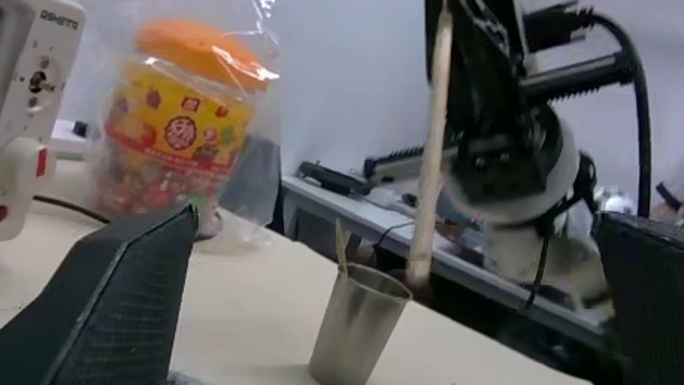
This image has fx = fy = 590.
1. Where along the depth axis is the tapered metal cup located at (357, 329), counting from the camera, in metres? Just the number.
0.432
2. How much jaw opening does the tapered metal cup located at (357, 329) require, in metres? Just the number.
0.051
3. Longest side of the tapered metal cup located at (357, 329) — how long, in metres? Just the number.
0.097
